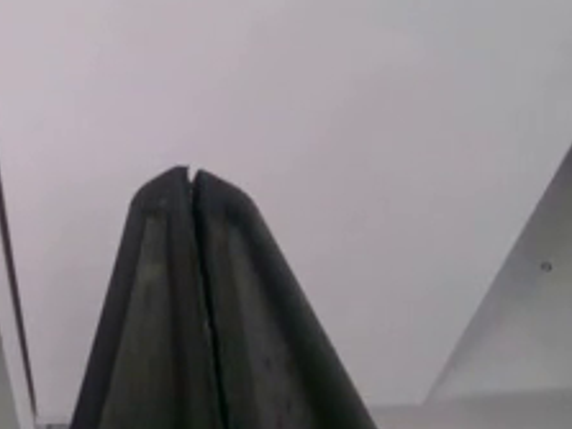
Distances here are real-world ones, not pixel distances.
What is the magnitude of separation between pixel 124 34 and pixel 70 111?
44 millimetres

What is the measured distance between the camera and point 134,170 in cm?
37.3

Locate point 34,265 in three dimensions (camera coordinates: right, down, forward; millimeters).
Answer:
(-127, 26, 410)

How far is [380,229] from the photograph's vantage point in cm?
43.3

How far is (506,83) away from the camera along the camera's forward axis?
0.38 m

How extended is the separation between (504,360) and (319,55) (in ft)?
1.10

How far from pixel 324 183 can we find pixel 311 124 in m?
0.04

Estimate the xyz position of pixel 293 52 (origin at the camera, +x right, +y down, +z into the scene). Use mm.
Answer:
(2, -64, 341)

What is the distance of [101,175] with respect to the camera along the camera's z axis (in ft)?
1.22

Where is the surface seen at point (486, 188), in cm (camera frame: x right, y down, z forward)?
(9.2, -1.2, 42.3)

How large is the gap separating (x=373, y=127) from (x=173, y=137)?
3.43 inches

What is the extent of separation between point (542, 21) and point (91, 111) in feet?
0.60

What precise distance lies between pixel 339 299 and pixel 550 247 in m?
0.26

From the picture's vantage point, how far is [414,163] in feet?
1.31

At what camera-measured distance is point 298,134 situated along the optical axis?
375 mm

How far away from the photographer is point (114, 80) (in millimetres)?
335

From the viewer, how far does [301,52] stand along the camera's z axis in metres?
0.34

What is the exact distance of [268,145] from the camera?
37.5 cm
